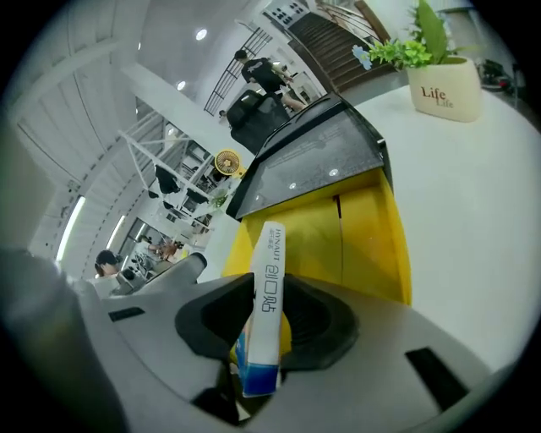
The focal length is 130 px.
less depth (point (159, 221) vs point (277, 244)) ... Point (277, 244)
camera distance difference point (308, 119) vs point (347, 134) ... 7 centimeters
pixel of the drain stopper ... Drain stopper not found
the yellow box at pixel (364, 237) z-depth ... 10 centimeters
